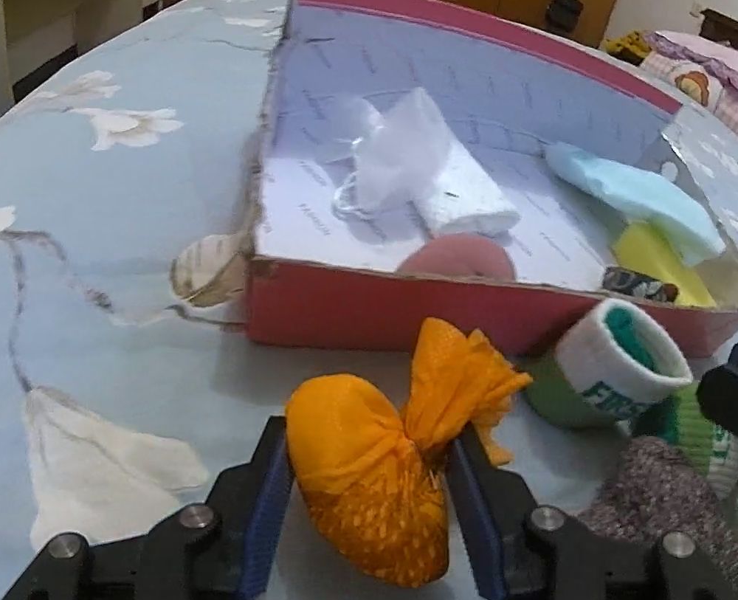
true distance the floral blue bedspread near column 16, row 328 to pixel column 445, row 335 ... 152 mm
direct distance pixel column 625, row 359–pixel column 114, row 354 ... 176 mm
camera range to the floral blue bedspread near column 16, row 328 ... 131 mm
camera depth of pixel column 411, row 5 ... 208 mm
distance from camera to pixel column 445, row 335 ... 124 mm
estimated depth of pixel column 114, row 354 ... 140 mm
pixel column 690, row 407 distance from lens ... 146 mm
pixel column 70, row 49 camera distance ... 1528 mm
